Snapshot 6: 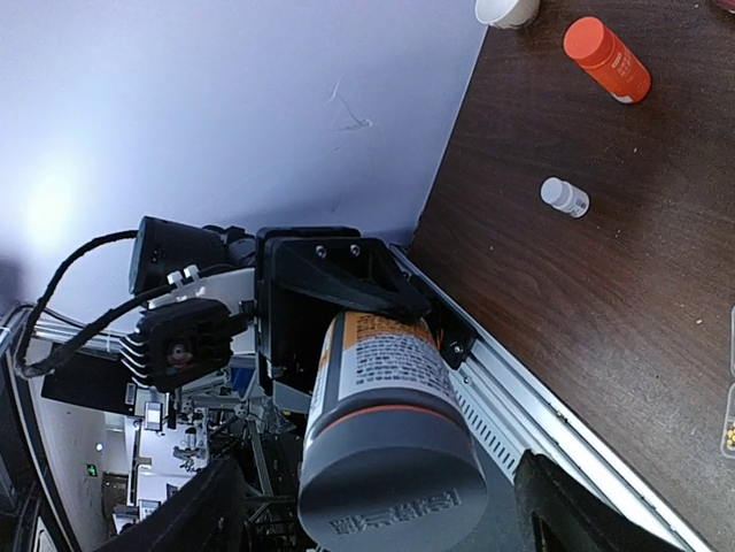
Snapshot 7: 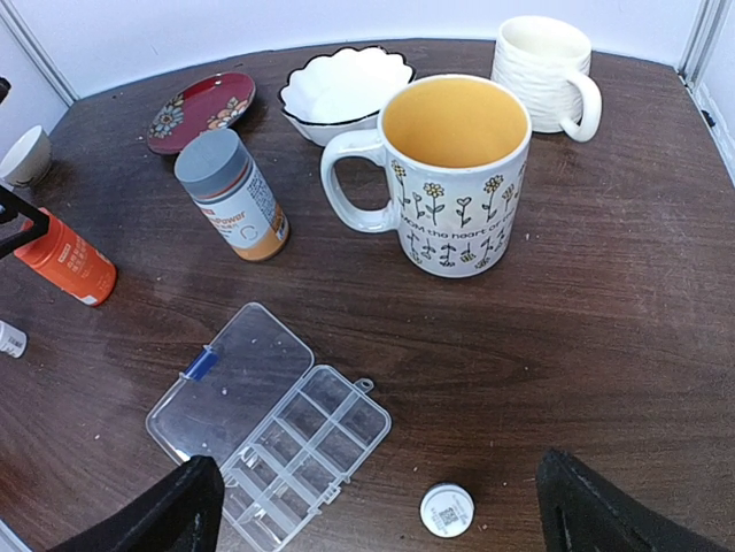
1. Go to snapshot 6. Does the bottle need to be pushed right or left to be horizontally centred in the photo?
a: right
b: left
b
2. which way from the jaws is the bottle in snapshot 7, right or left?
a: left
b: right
a
